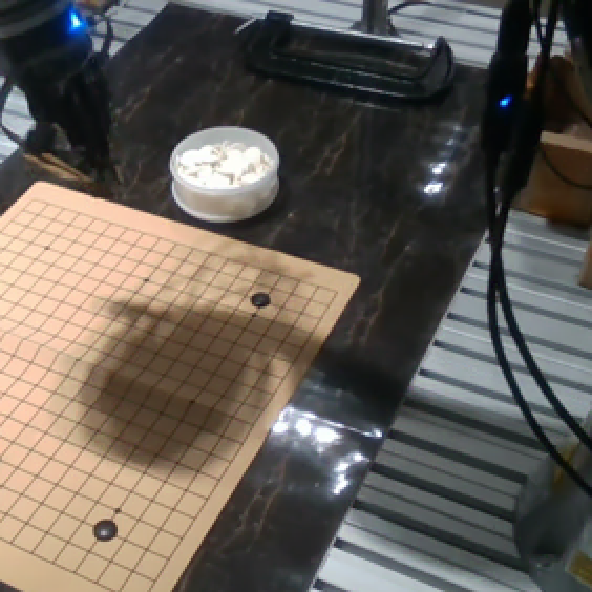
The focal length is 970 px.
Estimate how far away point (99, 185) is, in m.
0.826
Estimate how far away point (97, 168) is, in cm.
81.3
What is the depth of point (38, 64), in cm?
71.5
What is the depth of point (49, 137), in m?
0.754
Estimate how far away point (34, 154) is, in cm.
74.9
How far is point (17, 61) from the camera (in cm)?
71.5
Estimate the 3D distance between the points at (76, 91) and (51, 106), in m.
0.040
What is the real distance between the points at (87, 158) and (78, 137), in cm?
2.1
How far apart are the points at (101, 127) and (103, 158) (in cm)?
2.8
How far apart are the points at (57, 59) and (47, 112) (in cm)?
4.2
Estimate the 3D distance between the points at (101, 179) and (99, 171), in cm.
0.8
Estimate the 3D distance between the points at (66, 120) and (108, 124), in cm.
6.6
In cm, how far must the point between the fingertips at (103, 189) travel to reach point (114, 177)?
1.5
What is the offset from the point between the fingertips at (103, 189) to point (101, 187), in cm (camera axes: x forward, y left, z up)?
-1.8, -0.1, -0.2
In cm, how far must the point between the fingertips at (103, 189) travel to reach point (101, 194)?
1.9
